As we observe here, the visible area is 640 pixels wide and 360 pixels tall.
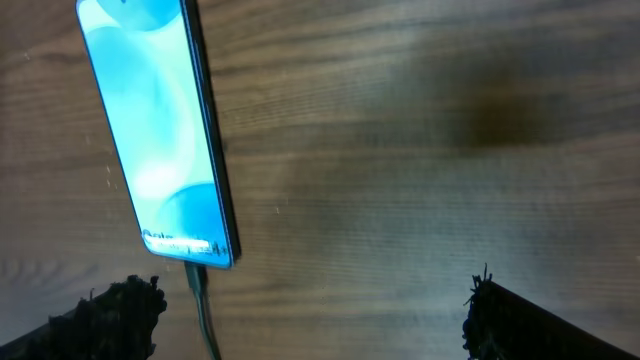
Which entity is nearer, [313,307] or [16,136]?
[313,307]

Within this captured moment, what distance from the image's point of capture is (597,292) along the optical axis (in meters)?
0.134

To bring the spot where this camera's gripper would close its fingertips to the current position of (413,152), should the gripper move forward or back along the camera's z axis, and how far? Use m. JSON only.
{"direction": "forward", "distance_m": 0.047}

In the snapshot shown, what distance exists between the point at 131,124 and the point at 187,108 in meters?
0.046

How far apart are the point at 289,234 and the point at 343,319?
6.0 cm

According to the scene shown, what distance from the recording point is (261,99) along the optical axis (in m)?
0.160

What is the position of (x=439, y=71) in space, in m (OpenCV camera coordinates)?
(0.048, -0.042, 0.128)

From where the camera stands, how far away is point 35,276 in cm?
30.9

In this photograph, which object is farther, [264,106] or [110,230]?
[110,230]

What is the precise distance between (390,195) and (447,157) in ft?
0.101

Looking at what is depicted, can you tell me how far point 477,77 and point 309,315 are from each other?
15.7 centimetres

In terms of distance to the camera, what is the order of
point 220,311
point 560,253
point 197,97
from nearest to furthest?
point 560,253 < point 197,97 < point 220,311

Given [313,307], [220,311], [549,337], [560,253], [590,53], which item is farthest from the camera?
[220,311]

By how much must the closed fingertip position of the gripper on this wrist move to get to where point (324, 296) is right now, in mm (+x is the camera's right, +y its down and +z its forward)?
(4, 34, 93)

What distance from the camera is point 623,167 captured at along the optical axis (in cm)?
11.7

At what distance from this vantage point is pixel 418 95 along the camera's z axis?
0.438ft

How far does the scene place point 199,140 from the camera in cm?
16.9

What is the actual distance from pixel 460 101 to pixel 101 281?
0.299m

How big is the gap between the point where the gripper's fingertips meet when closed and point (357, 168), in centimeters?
7.4

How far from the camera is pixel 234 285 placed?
212mm

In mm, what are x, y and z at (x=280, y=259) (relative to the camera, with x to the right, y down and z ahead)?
(-22, 48, 190)

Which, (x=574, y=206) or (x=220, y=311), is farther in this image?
(x=220, y=311)

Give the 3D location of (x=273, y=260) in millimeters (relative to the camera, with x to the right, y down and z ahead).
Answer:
(-26, 49, 192)

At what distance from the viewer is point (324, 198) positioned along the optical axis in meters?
0.166

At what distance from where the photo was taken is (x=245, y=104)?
0.164 meters

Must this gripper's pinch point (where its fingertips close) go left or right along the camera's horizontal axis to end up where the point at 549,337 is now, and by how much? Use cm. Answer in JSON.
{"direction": "right", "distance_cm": 4.7}

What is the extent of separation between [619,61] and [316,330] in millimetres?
190
